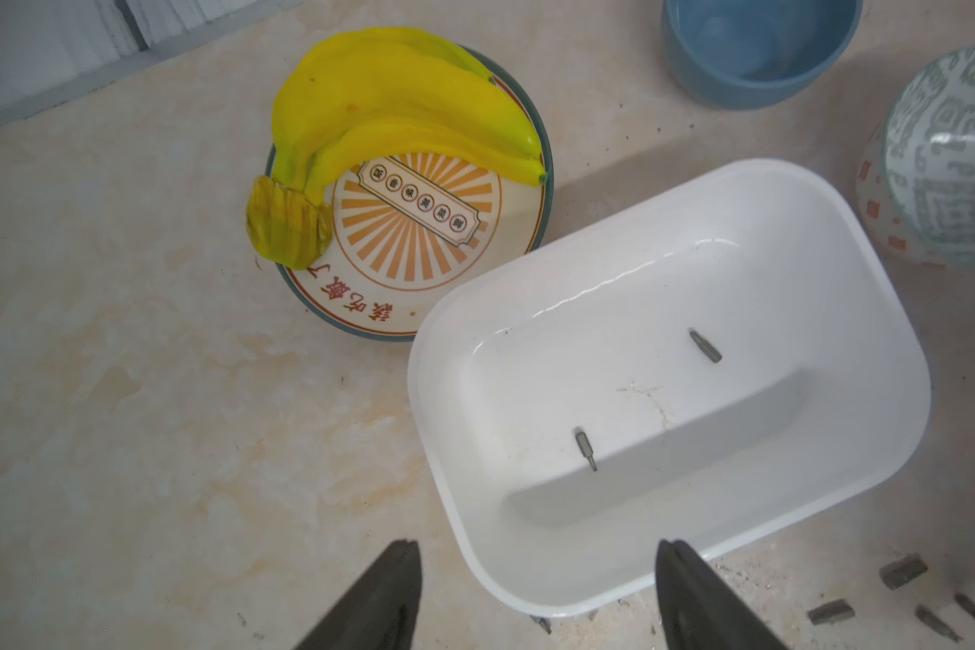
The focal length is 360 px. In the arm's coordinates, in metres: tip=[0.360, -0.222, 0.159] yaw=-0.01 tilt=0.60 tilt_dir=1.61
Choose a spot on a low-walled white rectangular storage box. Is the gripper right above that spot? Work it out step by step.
Low-walled white rectangular storage box: pixel (784, 236)
Where the gripper would land: (531, 452)
Error right in the picture ~ 0.138 m
Error up in the picture ~ 0.113 m
Picture right, in the arm's axes = (cos(yaw), sin(yaw)) = (cos(-0.01), sin(-0.01)) = (1.000, -0.010)
Picture up, in the arm's axes = (-sin(yaw), cos(yaw)) = (0.010, 1.000)
Move = error right * picture right + error up * picture up = 0.138 * (1.000, -0.010) + 0.113 * (0.010, 1.000) = (0.139, 0.112) m
Target = tip + move = (0.360, -0.222) + (0.139, 0.112) = (0.499, -0.110) m
Length of the move = sqrt(0.139**2 + 0.112**2) = 0.179 m
Lined up (within 0.02 m)? 0.179 >= 0.02, so no
